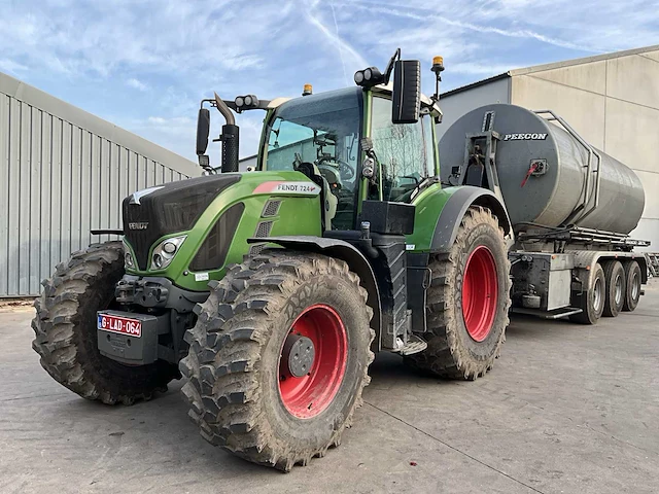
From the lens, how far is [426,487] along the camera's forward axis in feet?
9.75

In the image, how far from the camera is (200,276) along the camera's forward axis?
359 cm

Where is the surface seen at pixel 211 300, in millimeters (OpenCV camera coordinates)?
(-674, 303, 3061)

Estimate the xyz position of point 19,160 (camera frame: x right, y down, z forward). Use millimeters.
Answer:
(-5805, -1627, 10008)

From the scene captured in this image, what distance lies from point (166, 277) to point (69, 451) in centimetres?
126

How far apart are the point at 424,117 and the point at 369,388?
265 centimetres

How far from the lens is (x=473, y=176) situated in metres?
7.81

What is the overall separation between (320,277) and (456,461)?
1.41 meters

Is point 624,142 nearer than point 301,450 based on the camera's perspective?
No

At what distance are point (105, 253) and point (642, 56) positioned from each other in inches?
876

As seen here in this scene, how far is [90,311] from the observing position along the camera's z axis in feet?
13.1

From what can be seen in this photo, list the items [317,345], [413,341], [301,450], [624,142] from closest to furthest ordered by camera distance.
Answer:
[301,450] < [317,345] < [413,341] < [624,142]

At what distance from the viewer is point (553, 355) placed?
6430 millimetres

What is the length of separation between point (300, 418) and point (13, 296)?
8.89 metres

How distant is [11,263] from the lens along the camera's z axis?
32.7 feet

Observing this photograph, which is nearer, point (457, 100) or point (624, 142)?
point (457, 100)

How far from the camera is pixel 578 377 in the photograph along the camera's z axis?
17.7 ft

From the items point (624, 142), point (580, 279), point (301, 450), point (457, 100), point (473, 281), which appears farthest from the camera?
point (624, 142)

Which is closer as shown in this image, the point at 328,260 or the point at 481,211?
the point at 328,260

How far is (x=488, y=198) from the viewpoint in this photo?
223 inches

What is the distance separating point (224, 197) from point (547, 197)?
5439mm

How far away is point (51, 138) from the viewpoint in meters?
10.4

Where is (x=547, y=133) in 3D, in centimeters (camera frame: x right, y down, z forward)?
(309, -161, 758)
